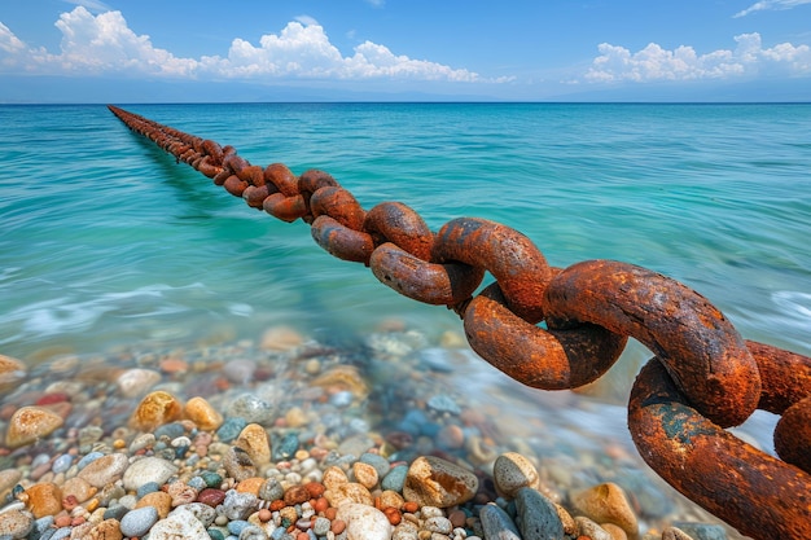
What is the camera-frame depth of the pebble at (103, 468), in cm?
41.5
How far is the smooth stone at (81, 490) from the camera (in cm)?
39.6
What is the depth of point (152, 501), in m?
0.376
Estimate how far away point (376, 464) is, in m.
0.444
